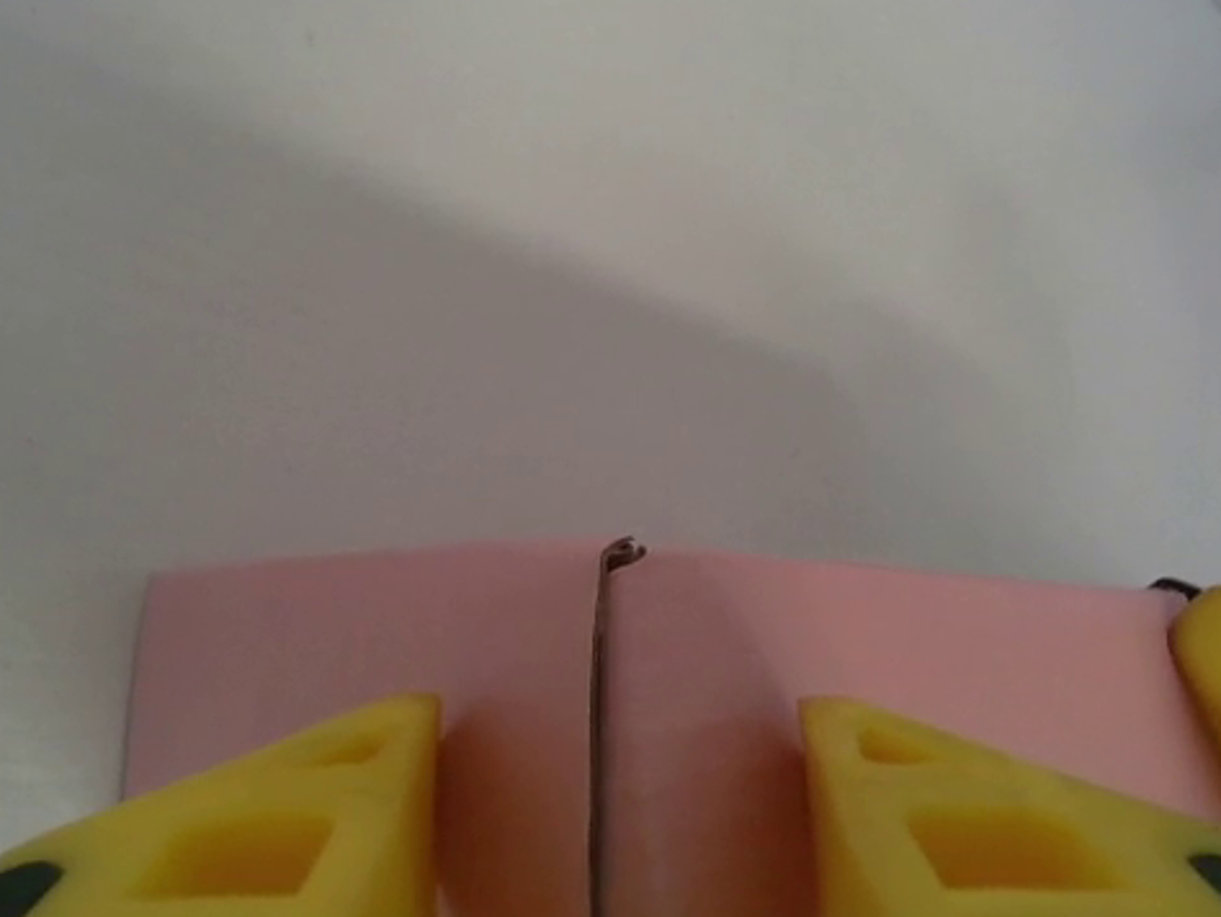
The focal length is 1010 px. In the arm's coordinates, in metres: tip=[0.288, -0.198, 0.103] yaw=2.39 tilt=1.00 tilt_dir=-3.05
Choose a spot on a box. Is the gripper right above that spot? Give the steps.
Box: pixel (287, 632)
Where the gripper would land: (631, 748)
Error right in the image ≈ -0.007 m
Error up in the image ≈ 0.009 m
Image right, in the arm's axes = (cos(yaw), sin(yaw)) = (cos(2.39), sin(2.39)) = (-0.731, 0.683)
Image up, in the arm's axes = (-sin(yaw), cos(yaw)) = (-0.683, -0.731)
Move = error right × image right + error up × image up = -0.007 × (-0.731, 0.683) + 0.009 × (-0.683, -0.731) = (-0.001, -0.011) m
Target = tip + move = (0.288, -0.198) + (-0.001, -0.011) = (0.287, -0.209) m
Distance to move = √((-0.001)² + (-0.011)²) = 0.011 m
Lined up (within 0.02 m)? 0.011 < 0.02, so yes
